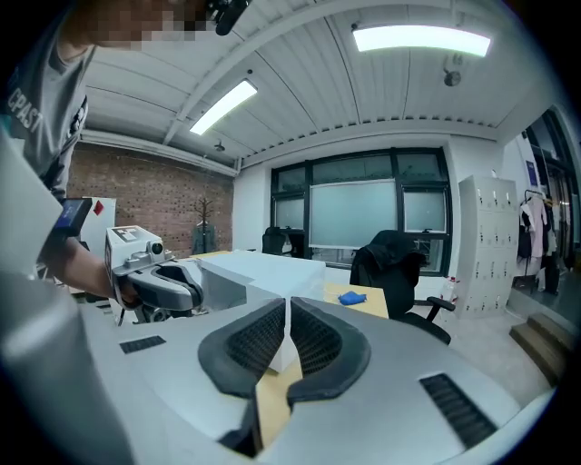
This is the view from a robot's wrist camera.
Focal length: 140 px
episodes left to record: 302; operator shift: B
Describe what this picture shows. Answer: A wide-angle view past a gripper's dark jaws shows a person at the left holding a handheld device near a table with a white box-like object, in a room with a brick wall, windows and lockers.
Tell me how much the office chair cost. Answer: I can't tell the chair's price from a photo.
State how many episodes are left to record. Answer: There are 302 episodes left to record.
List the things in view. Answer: Gripper jaws, person, handheld device, table, white box-like object, blue item, office chair, dark jacket, lockers, windows, ceiling lights, hanging clothes, brick wall
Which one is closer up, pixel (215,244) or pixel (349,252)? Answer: pixel (349,252)
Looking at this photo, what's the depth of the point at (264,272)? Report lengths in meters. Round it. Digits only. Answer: 0.4
